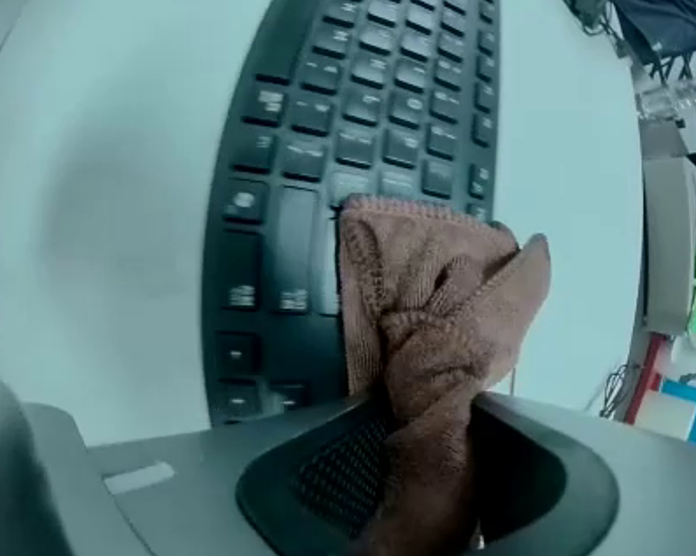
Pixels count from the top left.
(1) I'm trying to figure out if the keyboard near (374, 51) or the spot at (646, 272) is closer to the camera. Which? Answer in a sentence.
Solution: Comparing the keyboard near (374, 51) and the spot at (646, 272), the smaller distance from the camera belongs to the keyboard near (374, 51).
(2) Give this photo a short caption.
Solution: Gripper wiping a keyboard with a cloth
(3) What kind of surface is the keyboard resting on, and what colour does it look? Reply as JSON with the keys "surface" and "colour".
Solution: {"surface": "tabletop", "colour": "pale, with a blue-green tint"}
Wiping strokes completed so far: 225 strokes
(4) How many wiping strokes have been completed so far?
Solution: 225 strokes
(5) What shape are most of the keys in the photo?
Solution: Most of the keys are roughly square with rounded corners.
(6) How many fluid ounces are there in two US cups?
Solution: There are 16 US fluid ounces in two US cups.
(7) I want to know how far the keyboard near (374, 51) is from the cloth near (433, 314). In m, please. Answer in a sentence.
Solution: The real-world distance between the keyboard near (374, 51) and the cloth near (433, 314) is approximately 0.12 m.
